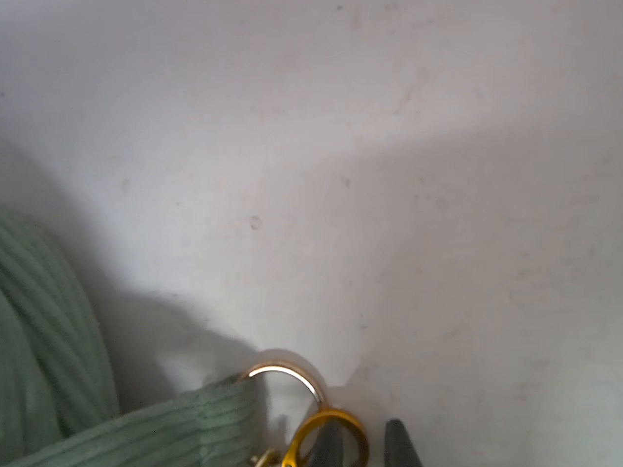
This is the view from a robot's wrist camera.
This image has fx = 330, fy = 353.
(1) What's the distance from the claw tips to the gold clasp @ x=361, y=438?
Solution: That's about 0.5 centimetres.
